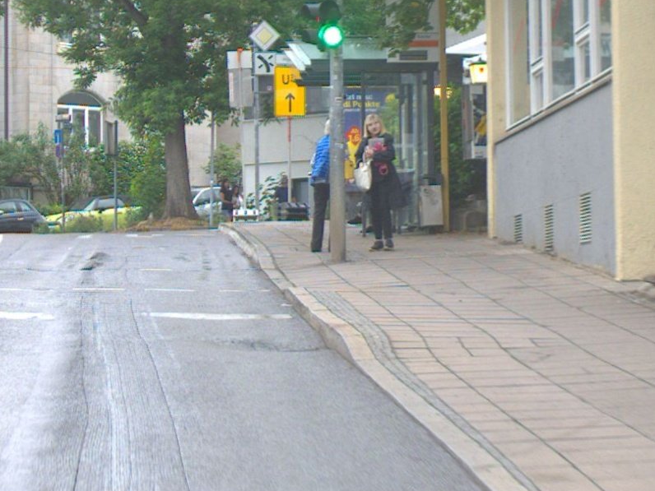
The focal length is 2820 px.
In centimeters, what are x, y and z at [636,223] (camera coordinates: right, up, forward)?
(283, 21, 2609)

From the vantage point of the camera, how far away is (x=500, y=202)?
39.0m

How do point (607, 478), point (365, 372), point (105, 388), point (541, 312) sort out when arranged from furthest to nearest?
1. point (541, 312)
2. point (365, 372)
3. point (105, 388)
4. point (607, 478)

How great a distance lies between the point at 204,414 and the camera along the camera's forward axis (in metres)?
15.1

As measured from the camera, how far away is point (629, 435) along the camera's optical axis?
13791 millimetres

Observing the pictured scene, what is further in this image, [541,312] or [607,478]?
[541,312]

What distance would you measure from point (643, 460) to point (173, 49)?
58650 mm

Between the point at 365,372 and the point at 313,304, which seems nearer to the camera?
the point at 365,372

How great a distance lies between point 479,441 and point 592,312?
8.90 m

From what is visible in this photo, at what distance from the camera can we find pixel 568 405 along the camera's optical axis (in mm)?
15303

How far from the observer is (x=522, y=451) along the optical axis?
13.2 m

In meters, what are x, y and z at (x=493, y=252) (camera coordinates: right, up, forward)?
(1.87, -0.08, 32.09)

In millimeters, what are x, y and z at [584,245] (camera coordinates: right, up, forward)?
(2702, 2, 29919)

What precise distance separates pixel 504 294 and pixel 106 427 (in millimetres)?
11332

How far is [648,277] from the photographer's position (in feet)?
84.0

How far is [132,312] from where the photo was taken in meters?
23.6

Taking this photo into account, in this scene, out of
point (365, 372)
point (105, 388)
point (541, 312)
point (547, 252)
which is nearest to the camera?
point (105, 388)

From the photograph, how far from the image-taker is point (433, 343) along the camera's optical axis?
1957 cm

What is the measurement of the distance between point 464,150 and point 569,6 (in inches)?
296

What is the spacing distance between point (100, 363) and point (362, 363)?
5.85 feet

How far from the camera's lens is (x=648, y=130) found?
1010 inches

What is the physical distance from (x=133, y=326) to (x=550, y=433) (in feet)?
27.0

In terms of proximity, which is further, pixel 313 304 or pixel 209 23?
pixel 209 23
